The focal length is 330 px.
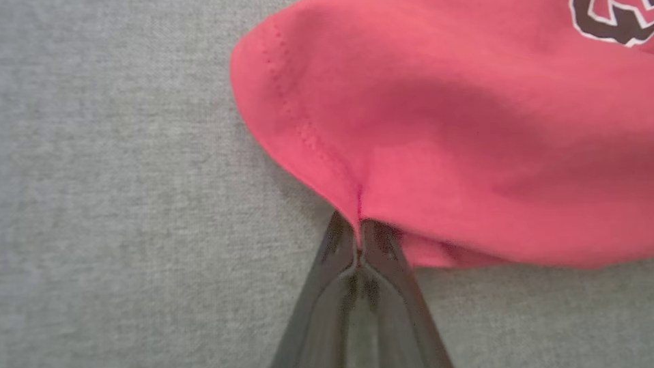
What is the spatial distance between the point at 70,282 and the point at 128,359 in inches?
0.93

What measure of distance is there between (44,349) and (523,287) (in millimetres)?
132

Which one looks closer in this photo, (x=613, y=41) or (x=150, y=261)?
(x=150, y=261)

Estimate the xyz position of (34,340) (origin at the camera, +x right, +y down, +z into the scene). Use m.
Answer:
(-0.069, 0.037, 0.081)

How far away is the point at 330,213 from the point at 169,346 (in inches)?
2.07

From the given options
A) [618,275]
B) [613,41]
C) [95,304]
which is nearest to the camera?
[95,304]

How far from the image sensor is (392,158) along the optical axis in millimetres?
96

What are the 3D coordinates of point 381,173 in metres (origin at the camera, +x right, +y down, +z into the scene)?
(0.016, -0.003, 0.095)

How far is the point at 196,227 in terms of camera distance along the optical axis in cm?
9.3

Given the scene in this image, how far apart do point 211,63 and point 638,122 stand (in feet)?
0.410

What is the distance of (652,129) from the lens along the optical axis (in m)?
0.080

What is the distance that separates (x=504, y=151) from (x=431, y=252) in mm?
35

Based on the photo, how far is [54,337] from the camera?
8.2cm

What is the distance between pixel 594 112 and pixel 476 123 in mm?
31

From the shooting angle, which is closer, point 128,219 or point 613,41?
point 128,219

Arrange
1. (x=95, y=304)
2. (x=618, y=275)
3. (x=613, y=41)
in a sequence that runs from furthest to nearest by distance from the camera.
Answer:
(x=613, y=41) > (x=618, y=275) > (x=95, y=304)

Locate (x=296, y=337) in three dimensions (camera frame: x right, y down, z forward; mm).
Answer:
(-6, 29, 62)

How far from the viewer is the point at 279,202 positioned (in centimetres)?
9.8

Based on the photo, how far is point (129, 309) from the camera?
8.6 cm

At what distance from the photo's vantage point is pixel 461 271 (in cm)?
10.0

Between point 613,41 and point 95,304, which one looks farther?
point 613,41

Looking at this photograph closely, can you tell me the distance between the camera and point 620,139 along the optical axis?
0.267 ft

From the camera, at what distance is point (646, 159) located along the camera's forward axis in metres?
0.085
